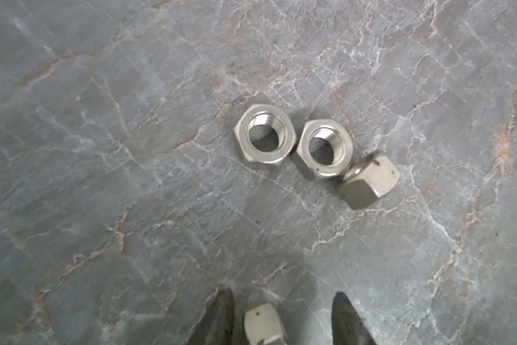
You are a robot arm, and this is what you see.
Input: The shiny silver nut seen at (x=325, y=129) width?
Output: 2.3 centimeters
